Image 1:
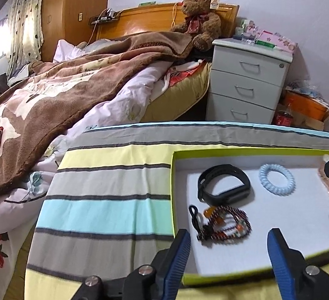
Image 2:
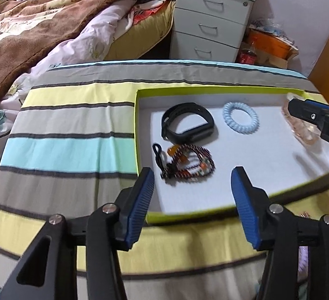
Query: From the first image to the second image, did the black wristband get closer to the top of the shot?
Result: Yes.
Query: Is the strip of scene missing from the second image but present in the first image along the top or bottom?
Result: Top.
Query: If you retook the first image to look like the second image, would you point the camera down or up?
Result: Down.
